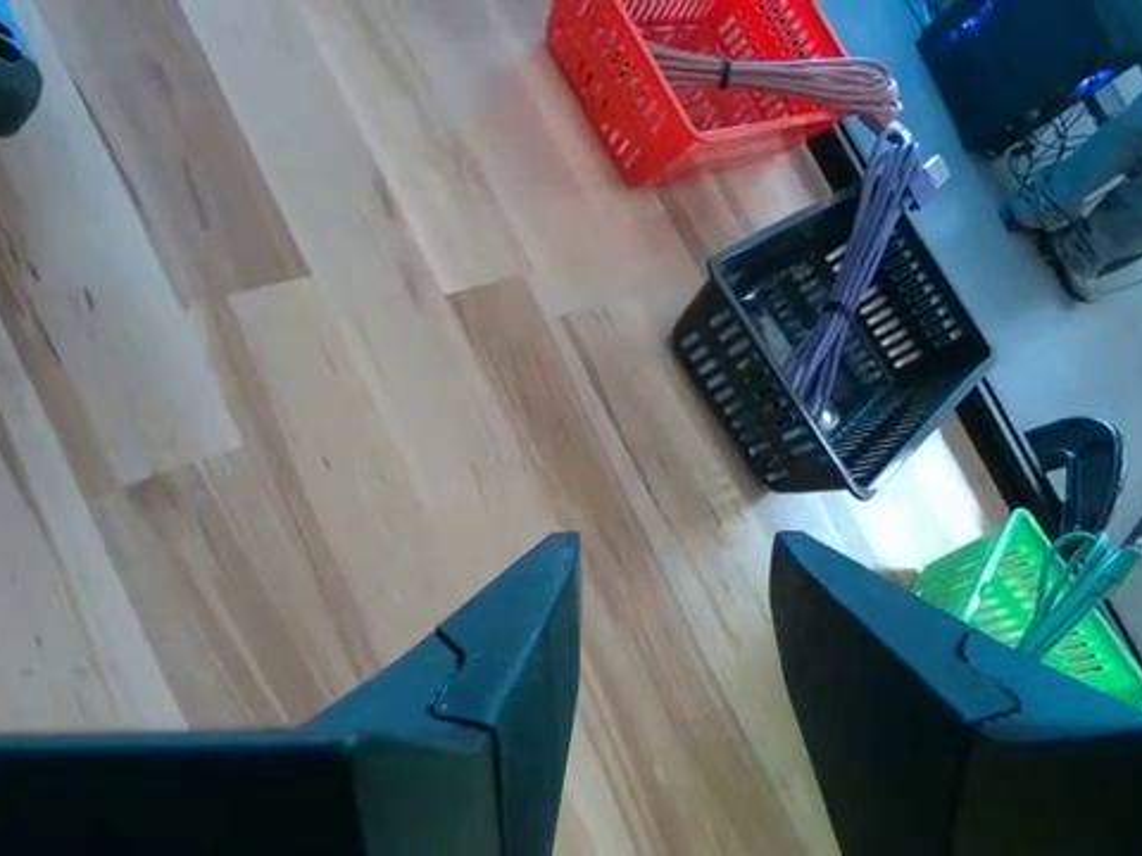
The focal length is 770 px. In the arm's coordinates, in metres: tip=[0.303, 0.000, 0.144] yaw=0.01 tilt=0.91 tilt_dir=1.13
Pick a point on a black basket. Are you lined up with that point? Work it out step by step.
Black basket: at (919, 353)
Where the gripper would land if lowered vertically: (394, 677)
Gap right in the image ≈ 0.255 m
Gap up in the image ≈ 0.179 m
Image right, in the arm's axes = (cos(yaw), sin(yaw)) = (cos(0.01), sin(0.01)) = (1.000, 0.010)
Image up, in the arm's axes = (-sin(yaw), cos(yaw)) = (-0.010, 1.000)
Move = gap right · image right + gap up · image up = 0.255 · (1.000, 0.010) + 0.179 · (-0.010, 1.000) = (0.253, 0.182) m
Target = tip + move = (0.303, 0.000) + (0.253, 0.182) = (0.556, 0.182) m
Distance to move = √(0.253² + 0.182²) = 0.312 m
Lined up (within 0.02 m)? 0.312 ≥ 0.02, so no
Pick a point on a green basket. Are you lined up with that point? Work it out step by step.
Green basket: at (976, 583)
Where the gripper would land if lowered vertically: (394, 677)
Gap right in the image ≈ 0.228 m
Gap up in the image ≈ 0.047 m
Image right, in the arm's axes = (cos(yaw), sin(yaw)) = (cos(0.01), sin(0.01)) = (1.000, 0.010)
Image up, in the arm's axes = (-sin(yaw), cos(yaw)) = (-0.010, 1.000)
Move = gap right · image right + gap up · image up = 0.228 · (1.000, 0.010) + 0.047 · (-0.010, 1.000) = (0.228, 0.049) m
Target = tip + move = (0.303, 0.000) + (0.228, 0.049) = (0.531, 0.049) m
Distance to move = √(0.228² + 0.049²) = 0.233 m
Lined up (within 0.02 m)? 0.233 ≥ 0.02, so no
